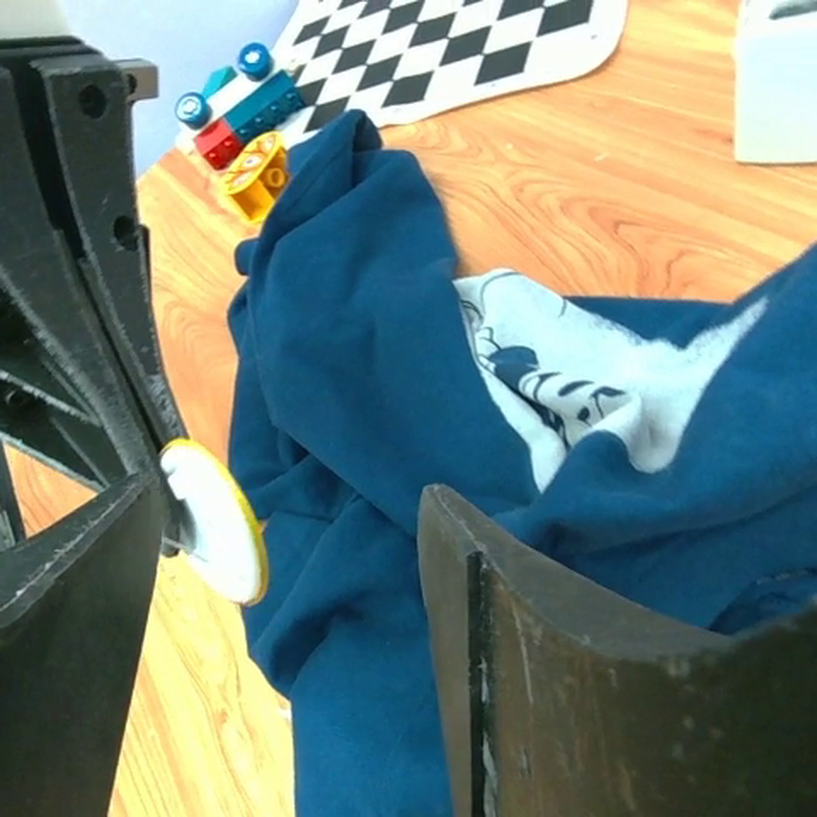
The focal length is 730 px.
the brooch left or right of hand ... left
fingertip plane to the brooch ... 6 mm
